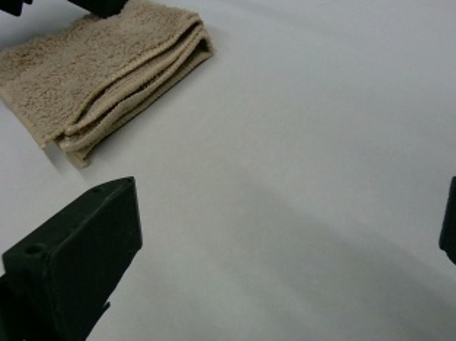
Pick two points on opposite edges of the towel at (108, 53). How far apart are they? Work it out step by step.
Real size ≈ 12.5 cm
Endpoints: (23, 123), (167, 7)
Size in pixels = √((167 − 23)² + (123 − 7)²) = 185 px
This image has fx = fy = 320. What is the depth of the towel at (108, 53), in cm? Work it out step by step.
Distance = focal length × real size ÷ size in pixels = 320 × 12.5 ÷ 185 = 21.6 cm
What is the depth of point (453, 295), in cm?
11.5
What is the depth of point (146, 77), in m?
0.195
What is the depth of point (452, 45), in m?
0.182
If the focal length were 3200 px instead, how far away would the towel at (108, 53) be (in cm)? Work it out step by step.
Distance = focal length × real size ÷ size in pixels = 3200 × 12.5 ÷ 185 = 216.2 cm
